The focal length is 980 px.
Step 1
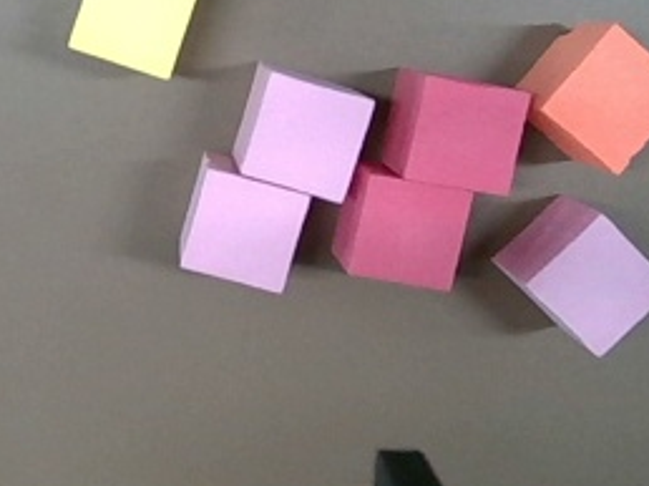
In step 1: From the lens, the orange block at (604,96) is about 57 cm away.
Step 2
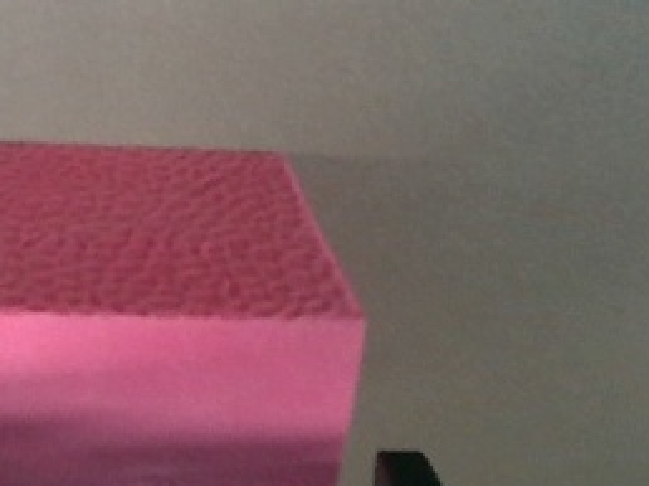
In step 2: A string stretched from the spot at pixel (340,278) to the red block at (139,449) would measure 4 cm.
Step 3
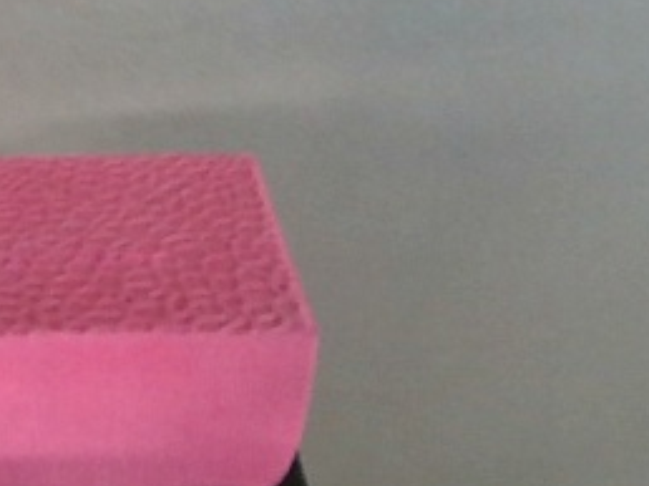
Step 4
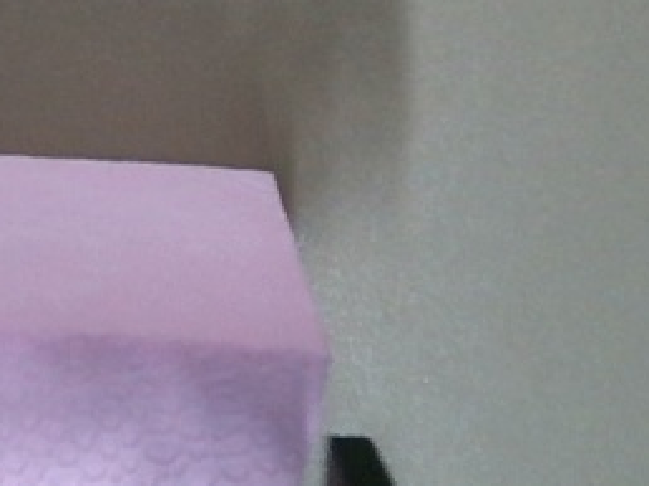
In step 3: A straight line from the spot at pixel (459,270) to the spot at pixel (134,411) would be 20 cm long.
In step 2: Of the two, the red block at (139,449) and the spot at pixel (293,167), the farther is the spot at pixel (293,167).
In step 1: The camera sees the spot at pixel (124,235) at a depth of 61 cm.
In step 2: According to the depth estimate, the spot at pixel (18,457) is 13 cm from the camera.
